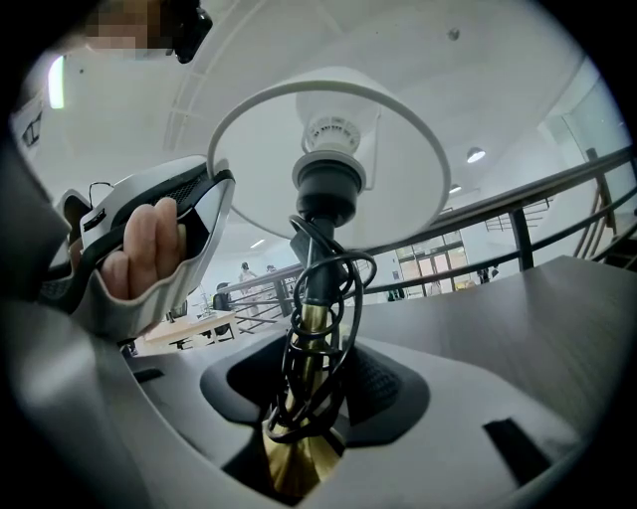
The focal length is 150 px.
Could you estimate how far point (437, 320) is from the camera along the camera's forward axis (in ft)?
1.00

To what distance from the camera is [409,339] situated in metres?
0.29

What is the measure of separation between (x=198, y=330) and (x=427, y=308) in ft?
4.72

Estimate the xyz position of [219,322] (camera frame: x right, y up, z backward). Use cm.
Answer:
(-83.3, -58.9, -107.0)

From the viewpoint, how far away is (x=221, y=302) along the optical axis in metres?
1.91

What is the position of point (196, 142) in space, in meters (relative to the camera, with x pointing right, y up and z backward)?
(-1.962, 1.786, -1.693)

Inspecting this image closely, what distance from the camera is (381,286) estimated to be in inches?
26.72

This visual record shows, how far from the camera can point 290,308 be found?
1101mm

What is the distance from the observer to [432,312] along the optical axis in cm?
35.3

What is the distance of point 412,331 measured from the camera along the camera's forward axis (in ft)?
1.02

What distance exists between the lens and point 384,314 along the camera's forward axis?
458 millimetres

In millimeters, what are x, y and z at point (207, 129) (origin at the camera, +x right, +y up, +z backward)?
(-1702, 1902, -1600)

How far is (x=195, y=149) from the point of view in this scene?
70.38 inches
